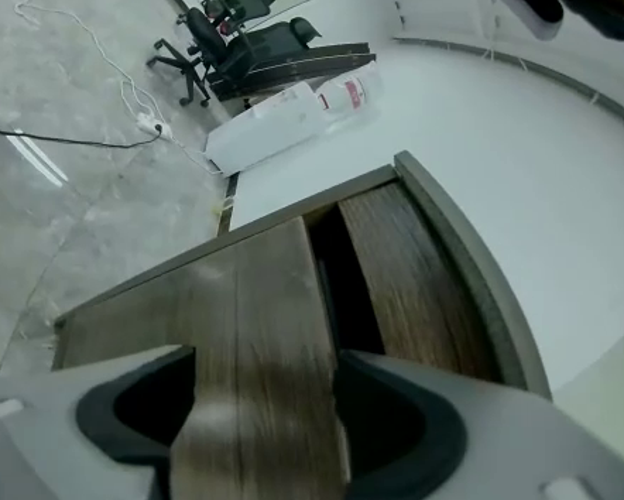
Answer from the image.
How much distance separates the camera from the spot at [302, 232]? 6.4 inches
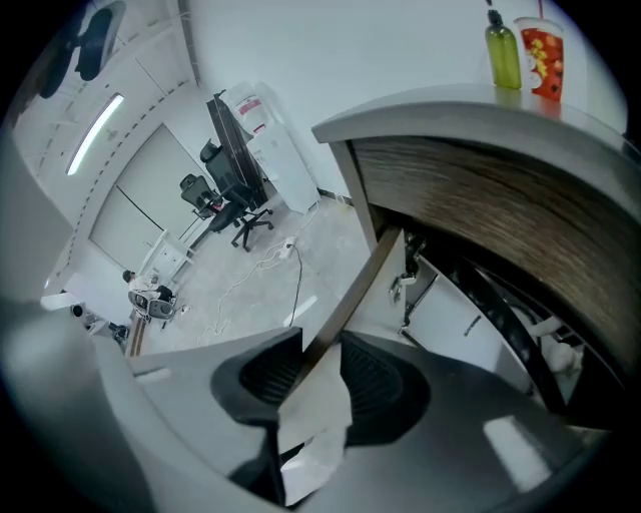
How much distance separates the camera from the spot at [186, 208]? 103.8 inches
